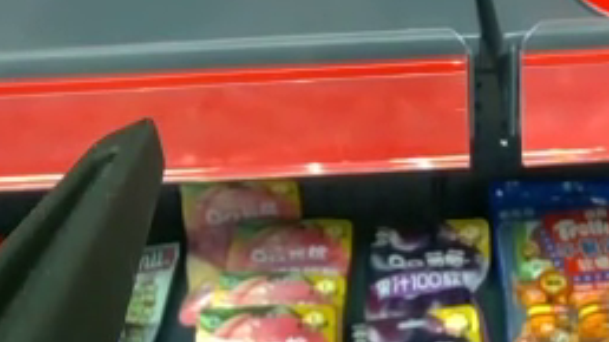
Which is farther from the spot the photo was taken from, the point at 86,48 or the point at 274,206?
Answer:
point at 274,206
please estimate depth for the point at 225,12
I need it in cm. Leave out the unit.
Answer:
29
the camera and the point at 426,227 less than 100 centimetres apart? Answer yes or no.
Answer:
Yes
